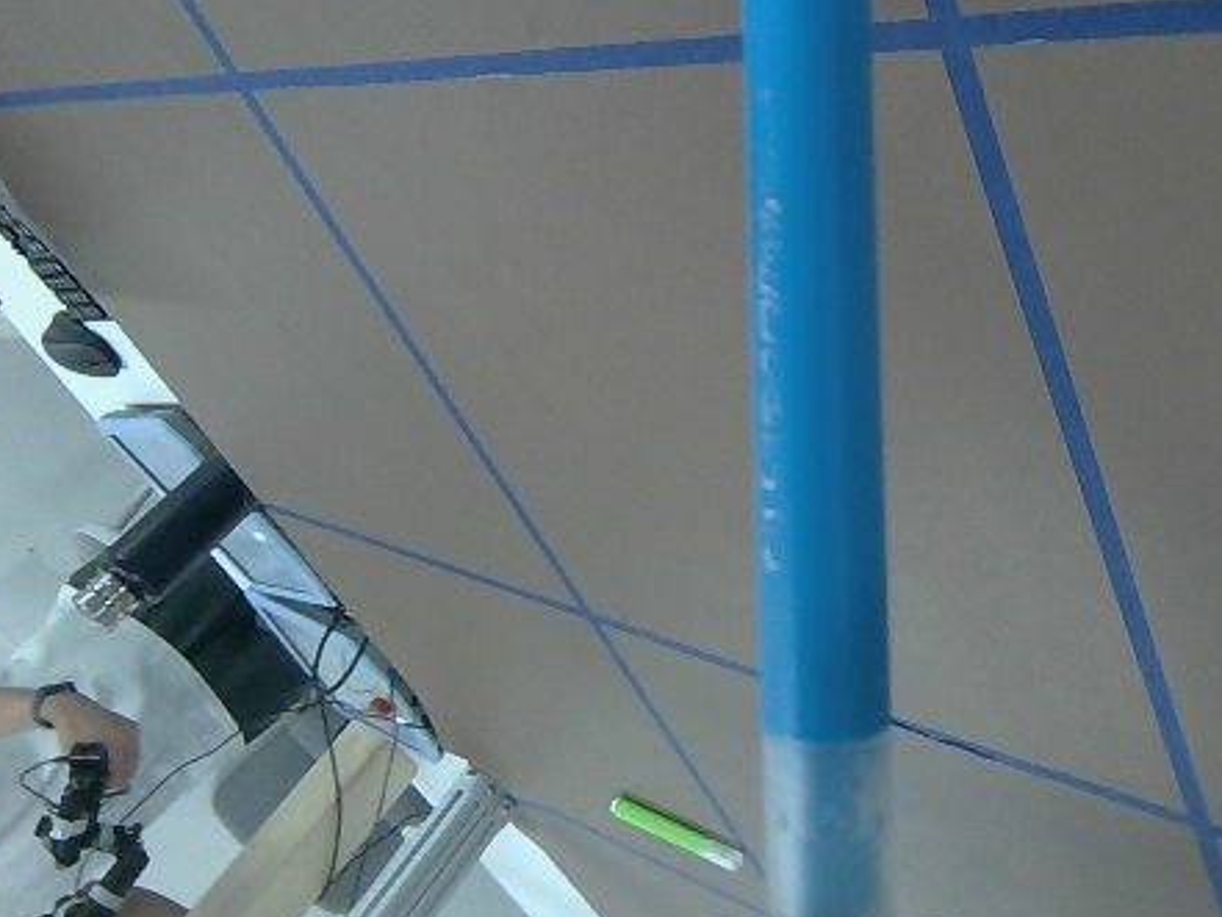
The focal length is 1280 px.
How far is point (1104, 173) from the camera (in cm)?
37.3
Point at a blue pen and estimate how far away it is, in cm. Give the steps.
Pixel: (810, 397)
Opposite edges: (754, 436), (882, 432)
Size in pixels = √((882 − 754)² + (436 − 432)²) = 128 px
True size ≈ 1.4 cm
Depth = focal length × true size / size in pixels = 1280 × 1.4 / 128 = 14.0 cm
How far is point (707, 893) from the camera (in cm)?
114.6
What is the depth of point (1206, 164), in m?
0.352
